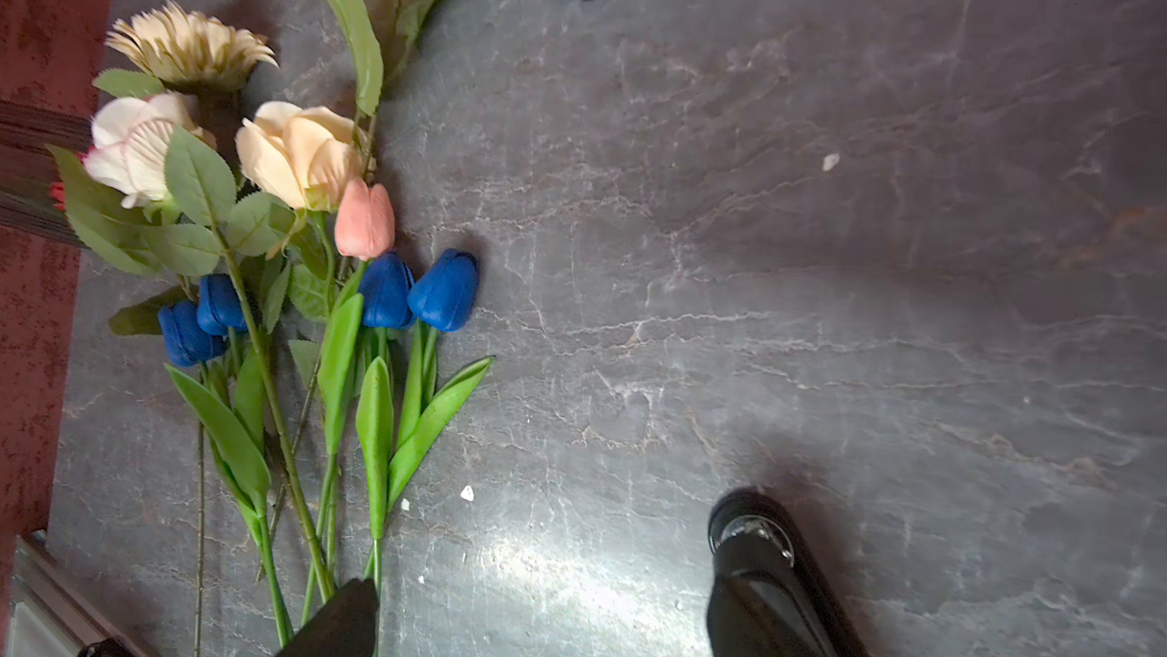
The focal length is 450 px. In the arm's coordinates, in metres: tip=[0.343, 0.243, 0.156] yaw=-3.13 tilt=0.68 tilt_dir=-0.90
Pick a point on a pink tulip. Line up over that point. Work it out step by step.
Pink tulip: at (365, 220)
Going straight down, the gripper lands at: (664, 478)
Gap right in the picture ≈ -0.166 m
Gap up in the picture ≈ 0.131 m
Picture right, in the arm's axes = (cos(yaw), sin(yaw)) = (cos(-3.13), sin(-3.13)) = (-1.000, -0.012)
Picture up, in the arm's axes = (-sin(yaw), cos(yaw)) = (0.012, -1.000)
Move = gap right × picture right + gap up × picture up = -0.166 × (-1.000, -0.012) + 0.131 × (0.012, -1.000) = (0.168, -0.129) m
Target = tip + move = (0.343, 0.243) + (0.168, -0.129) = (0.511, 0.114) m
Length of the move = √(0.168² + (-0.129)²) = 0.212 m
Lined up before the move (within 0.02 m)? 0.212 ≥ 0.02, so no
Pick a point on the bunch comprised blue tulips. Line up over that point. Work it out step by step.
Bunch comprised blue tulips: at (445, 290)
Going straight down, the gripper lands at: (664, 478)
Gap right in the picture ≈ -0.110 m
Gap up in the picture ≈ 0.088 m
Picture right, in the arm's axes = (cos(yaw), sin(yaw)) = (cos(-3.13), sin(-3.13)) = (-1.000, -0.012)
Picture up, in the arm's axes = (-sin(yaw), cos(yaw)) = (0.012, -1.000)
Move = gap right × picture right + gap up × picture up = -0.110 × (-1.000, -0.012) + 0.088 × (0.012, -1.000) = (0.111, -0.087) m
Target = tip + move = (0.343, 0.243) + (0.111, -0.087) = (0.454, 0.156) m
Length of the move = √(0.111² + (-0.087)²) = 0.141 m
Lined up before the move (within 0.02 m)? 0.141 ≥ 0.02, so no
